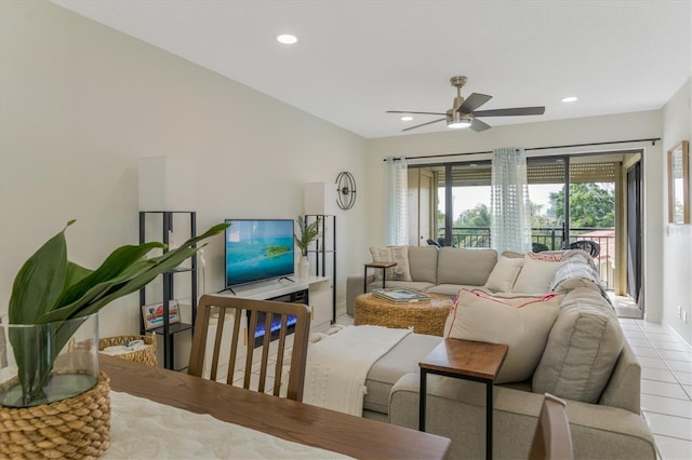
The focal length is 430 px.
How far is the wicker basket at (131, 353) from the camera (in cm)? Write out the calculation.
Edge pixels: (99, 349), (156, 349)
Actual size ≈ 38.7 cm
Size in the image = 156 - 99 = 57 px
Distance from the camera = focal length · actual size / size in the image = 430 · 38.7 / 57 = 291.9 cm
